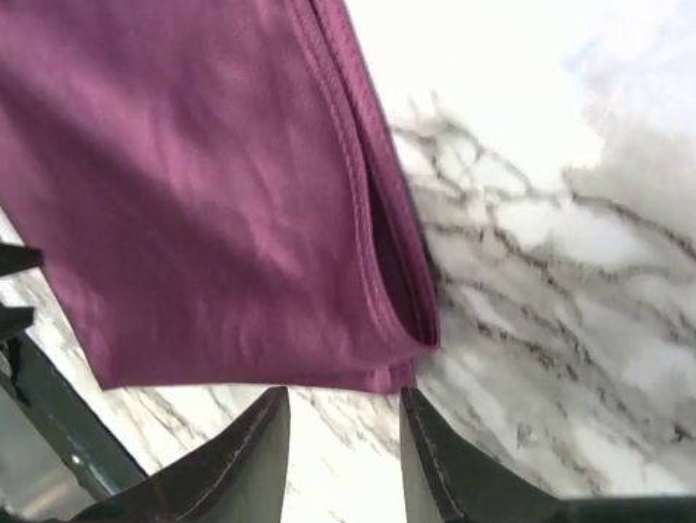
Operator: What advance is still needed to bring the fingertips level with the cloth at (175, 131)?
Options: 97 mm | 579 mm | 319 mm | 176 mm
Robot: 97 mm
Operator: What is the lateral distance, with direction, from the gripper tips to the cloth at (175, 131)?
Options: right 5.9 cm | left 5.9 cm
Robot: left 5.9 cm
